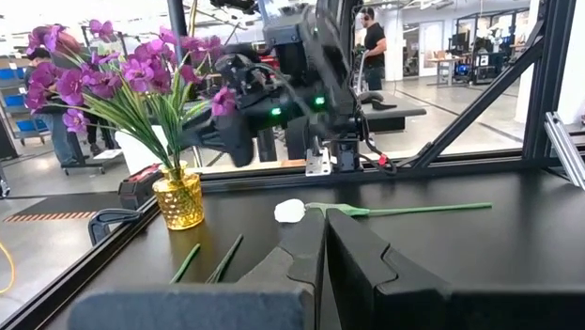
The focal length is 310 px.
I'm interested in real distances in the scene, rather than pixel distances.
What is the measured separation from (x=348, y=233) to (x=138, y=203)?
7.615 feet

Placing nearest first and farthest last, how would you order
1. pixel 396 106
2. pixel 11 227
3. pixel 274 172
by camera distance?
pixel 274 172 < pixel 396 106 < pixel 11 227

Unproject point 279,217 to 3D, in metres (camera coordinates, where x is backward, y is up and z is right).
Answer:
(-0.473, -0.082, -0.020)

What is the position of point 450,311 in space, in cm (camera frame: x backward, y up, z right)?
(-3.5, -1.7, 1.8)

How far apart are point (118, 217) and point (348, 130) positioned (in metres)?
0.421

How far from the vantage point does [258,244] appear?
42.5 centimetres

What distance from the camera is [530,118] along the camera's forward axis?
55.2cm

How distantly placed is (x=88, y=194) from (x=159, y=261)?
328.7cm

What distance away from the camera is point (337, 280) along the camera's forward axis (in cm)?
8.4

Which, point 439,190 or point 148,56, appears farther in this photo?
point 439,190

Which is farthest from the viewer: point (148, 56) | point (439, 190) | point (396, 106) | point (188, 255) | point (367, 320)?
point (396, 106)

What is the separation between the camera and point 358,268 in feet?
0.217

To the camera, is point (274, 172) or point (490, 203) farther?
point (274, 172)

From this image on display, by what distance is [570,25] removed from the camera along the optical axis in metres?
0.486

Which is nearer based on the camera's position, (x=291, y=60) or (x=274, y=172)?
(x=291, y=60)

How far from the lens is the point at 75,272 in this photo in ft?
1.250

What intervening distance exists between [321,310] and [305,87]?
25.5 cm

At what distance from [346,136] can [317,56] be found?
24.2 centimetres

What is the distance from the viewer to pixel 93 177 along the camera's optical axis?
3.577 metres

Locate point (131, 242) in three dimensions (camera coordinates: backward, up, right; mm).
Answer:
(-470, -119, -247)

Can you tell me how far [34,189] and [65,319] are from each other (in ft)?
13.211

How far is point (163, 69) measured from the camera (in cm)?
36.9

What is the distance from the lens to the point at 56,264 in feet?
6.390
